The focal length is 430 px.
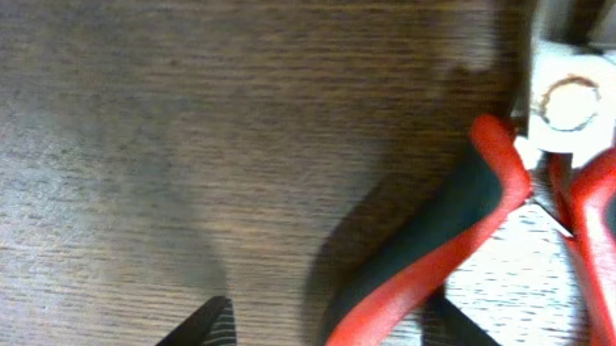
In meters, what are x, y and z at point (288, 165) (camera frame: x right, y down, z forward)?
(-0.004, -0.001, 0.082)

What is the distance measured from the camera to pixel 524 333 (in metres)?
0.10

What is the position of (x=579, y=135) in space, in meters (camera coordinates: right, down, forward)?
(0.041, -0.006, 0.062)

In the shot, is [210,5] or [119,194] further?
[119,194]

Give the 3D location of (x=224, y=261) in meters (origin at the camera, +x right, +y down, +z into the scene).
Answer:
(-0.018, 0.020, 0.096)

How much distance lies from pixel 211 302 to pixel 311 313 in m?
0.02

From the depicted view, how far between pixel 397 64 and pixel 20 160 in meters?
0.08

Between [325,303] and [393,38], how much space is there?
61 millimetres

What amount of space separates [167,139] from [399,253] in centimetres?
5.0

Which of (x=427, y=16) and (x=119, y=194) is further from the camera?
(x=119, y=194)

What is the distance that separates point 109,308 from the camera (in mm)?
110

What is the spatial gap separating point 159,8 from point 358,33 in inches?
1.30

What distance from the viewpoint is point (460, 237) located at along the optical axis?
7.6cm

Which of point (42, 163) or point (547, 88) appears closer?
point (547, 88)

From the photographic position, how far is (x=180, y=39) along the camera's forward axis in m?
0.07

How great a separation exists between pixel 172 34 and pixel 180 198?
0.03 meters

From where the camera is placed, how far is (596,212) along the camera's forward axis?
0.07 m

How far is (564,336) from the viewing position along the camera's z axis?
0.09 metres

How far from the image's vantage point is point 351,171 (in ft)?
0.26

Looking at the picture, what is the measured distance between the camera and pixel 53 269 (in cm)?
10.5

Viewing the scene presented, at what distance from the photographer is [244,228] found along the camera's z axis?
9.1 centimetres
